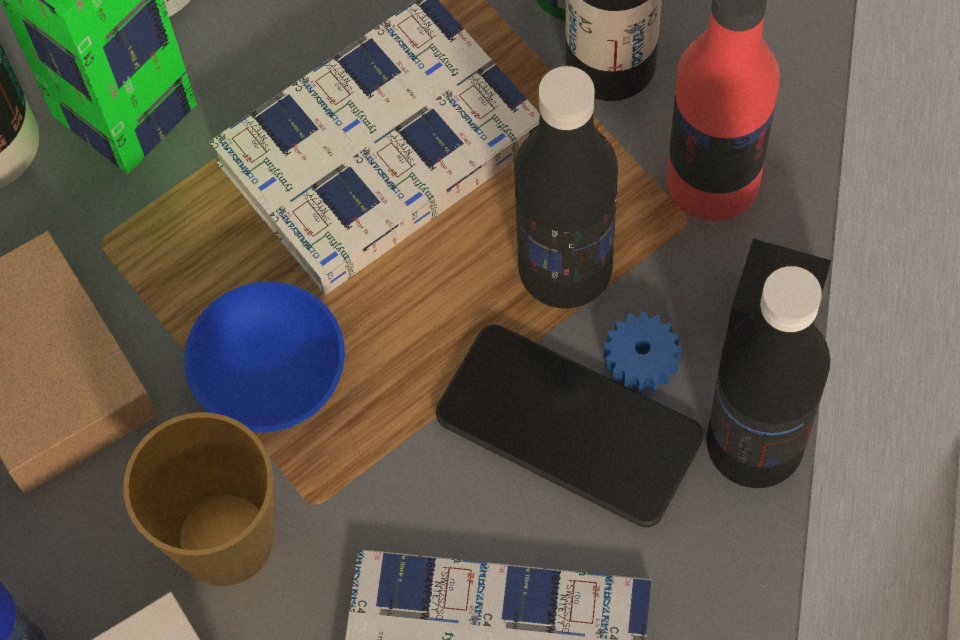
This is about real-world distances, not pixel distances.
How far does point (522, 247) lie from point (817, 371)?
222 mm

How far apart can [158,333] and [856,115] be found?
1.271m

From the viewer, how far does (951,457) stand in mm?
2317

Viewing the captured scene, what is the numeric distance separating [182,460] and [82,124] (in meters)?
0.254

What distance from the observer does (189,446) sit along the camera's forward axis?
128.4 centimetres

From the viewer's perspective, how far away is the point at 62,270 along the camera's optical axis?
4.479ft

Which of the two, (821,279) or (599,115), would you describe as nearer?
(821,279)

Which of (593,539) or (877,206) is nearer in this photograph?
(593,539)

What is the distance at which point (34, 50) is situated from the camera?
135.5 centimetres

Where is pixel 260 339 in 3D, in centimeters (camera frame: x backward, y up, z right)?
(-138.5, -1.2, -13.8)

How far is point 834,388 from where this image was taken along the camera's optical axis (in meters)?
2.350

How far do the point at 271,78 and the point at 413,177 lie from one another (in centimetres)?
13.4

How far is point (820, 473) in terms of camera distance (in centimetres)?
231.5

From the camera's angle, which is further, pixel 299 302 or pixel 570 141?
pixel 299 302

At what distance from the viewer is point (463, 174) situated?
1398mm

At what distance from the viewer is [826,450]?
2.324m

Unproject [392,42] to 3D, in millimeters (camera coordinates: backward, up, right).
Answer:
(-1436, 181, -57)
